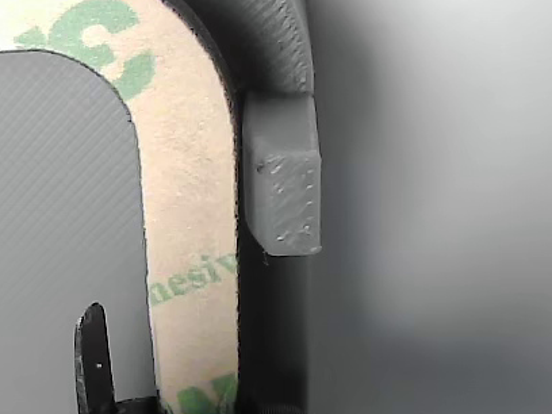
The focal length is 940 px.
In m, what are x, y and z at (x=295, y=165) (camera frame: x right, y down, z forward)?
(0.002, -0.004, 0.101)

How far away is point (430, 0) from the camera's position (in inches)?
6.44

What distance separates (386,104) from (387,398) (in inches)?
2.68

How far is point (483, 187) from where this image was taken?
180 millimetres

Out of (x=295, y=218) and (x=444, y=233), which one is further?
(x=444, y=233)

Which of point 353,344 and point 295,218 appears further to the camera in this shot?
point 353,344

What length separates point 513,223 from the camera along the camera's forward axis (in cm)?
18.4

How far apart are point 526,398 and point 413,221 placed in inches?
2.16

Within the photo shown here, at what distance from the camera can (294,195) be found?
0.338ft

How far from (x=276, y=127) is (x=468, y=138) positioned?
76 mm

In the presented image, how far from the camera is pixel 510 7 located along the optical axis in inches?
6.46

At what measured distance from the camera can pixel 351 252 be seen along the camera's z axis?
18.6 cm

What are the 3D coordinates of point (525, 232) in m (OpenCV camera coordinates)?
(0.051, 0.005, 0.185)

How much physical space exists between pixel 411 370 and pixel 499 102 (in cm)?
6.3

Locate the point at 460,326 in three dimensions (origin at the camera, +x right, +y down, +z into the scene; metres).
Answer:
(0.039, 0.025, 0.194)

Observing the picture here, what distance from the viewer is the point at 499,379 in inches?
7.91

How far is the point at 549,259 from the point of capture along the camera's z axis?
0.187 metres

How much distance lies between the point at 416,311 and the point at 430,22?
0.203 feet

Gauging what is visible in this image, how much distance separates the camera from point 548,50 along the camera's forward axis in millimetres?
168
